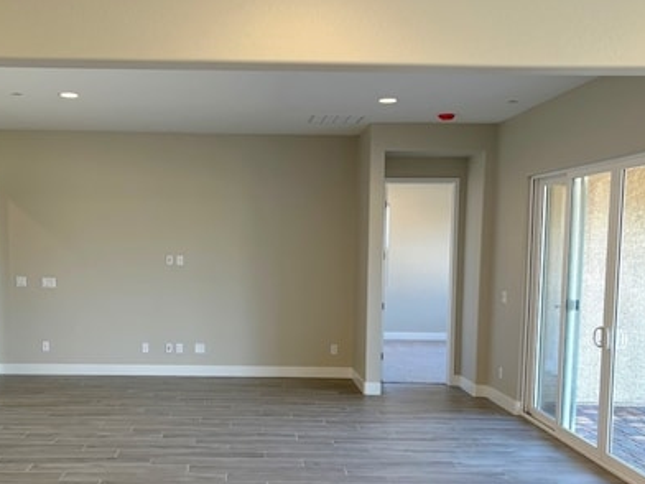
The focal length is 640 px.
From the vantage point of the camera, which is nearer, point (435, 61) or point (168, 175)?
point (435, 61)

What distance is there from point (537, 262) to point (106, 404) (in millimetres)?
4199

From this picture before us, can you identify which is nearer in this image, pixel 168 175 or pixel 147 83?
pixel 147 83

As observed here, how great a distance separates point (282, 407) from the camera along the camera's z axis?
6.03 meters

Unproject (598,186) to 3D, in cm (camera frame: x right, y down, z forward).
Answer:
(205, -40, 517)

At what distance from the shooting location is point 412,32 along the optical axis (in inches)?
110

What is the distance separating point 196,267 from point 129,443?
295cm

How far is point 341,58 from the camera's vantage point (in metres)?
2.75

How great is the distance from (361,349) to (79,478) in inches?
146

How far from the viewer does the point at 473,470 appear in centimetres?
451

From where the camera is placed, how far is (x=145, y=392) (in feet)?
21.0

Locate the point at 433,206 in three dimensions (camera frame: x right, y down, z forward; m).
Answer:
(1.86, -0.58, 11.39)

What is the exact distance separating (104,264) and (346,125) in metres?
3.15

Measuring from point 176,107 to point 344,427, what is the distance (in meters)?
3.28

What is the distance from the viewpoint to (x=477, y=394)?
6.85 metres

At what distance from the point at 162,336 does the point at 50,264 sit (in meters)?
1.56

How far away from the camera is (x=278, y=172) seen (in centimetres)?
751

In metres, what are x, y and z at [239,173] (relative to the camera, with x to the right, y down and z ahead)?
(-0.97, -0.78, 7.45)

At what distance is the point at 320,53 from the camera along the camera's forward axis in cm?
274

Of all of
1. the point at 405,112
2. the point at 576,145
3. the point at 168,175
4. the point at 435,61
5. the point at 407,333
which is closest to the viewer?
the point at 435,61

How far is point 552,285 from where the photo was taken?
585 centimetres

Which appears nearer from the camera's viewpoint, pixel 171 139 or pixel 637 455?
pixel 637 455

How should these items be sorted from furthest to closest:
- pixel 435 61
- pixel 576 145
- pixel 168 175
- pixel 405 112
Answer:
pixel 168 175 → pixel 405 112 → pixel 576 145 → pixel 435 61
